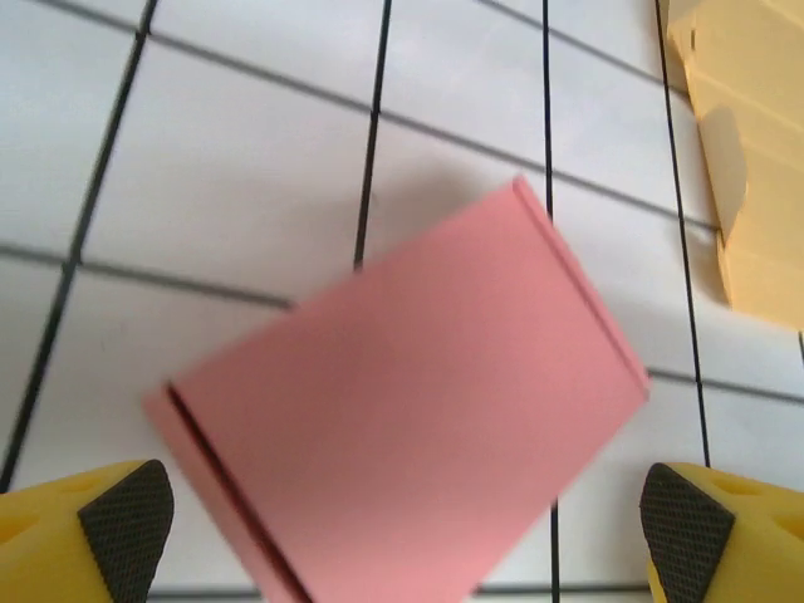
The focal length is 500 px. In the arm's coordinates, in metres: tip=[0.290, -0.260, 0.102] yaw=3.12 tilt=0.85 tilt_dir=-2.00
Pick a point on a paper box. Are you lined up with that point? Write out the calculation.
Paper box: at (402, 401)
Going straight down, the gripper lands at: (325, 476)
Offset right in the image ≈ 0.024 m
Offset up in the image ≈ 0.022 m
Image right, in the arm's axes = (cos(yaw), sin(yaw)) = (cos(3.12), sin(3.12)) = (-1.000, 0.022)
Image up, in the arm's axes = (-sin(yaw), cos(yaw)) = (-0.022, -1.000)
Move = offset right * image right + offset up * image up = 0.024 * (-1.000, 0.022) + 0.022 * (-0.022, -1.000) = (-0.024, -0.021) m
New position = tip + move = (0.290, -0.260) + (-0.024, -0.021) = (0.266, -0.281) m
Length of the move = sqrt((-0.024)^2 + (-0.021)^2) = 0.032 m
Lined up (within 0.02 m)? 0.032 >= 0.02, so no
